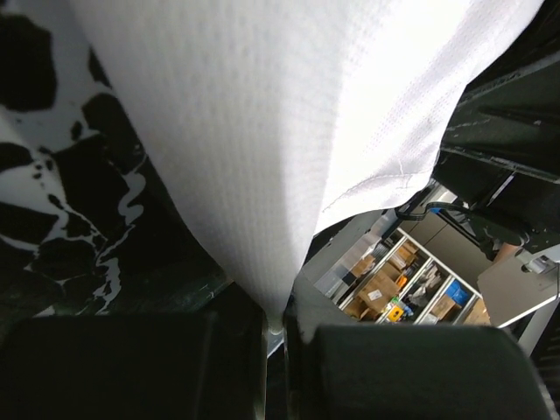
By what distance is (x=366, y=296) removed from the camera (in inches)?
143.32

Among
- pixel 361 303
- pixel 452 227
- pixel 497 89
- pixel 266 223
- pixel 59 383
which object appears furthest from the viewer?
pixel 452 227

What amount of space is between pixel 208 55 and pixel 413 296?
13.447ft

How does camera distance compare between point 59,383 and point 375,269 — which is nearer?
point 59,383

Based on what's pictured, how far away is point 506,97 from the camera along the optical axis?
0.161 m

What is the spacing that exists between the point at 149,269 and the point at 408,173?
0.413 ft

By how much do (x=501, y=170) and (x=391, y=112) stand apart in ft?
0.998

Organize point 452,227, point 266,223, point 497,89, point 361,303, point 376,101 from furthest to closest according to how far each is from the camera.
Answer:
1. point 452,227
2. point 361,303
3. point 497,89
4. point 376,101
5. point 266,223

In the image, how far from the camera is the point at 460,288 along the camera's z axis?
154.31 inches

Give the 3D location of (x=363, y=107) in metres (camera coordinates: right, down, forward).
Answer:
(0.023, -0.030, 0.095)

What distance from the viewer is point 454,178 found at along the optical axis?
36.9 cm

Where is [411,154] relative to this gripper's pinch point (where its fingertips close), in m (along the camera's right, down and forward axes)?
(0.060, -0.046, 0.003)

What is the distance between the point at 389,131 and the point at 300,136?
0.068 metres

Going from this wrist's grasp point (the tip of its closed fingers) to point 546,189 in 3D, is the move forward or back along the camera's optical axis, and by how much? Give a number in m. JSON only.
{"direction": "forward", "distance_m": 0.172}

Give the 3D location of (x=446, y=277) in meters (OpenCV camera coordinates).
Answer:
(1.927, 0.752, 3.949)

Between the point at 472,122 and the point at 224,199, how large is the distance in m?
0.161

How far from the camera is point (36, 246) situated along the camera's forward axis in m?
0.054

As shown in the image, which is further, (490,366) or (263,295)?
(263,295)

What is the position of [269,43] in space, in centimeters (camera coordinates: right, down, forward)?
(-0.2, -2.4, 4.8)

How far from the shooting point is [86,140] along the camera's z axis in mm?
48

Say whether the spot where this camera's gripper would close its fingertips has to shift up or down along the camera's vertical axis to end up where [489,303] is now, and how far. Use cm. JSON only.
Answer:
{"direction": "down", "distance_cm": 24.7}

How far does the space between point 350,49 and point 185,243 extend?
0.062 metres

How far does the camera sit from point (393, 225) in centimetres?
80.1

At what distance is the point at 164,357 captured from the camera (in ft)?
0.131

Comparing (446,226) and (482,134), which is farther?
(446,226)

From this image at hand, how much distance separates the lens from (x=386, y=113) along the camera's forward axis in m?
0.109

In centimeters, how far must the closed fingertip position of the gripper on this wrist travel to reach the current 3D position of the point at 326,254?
15.8
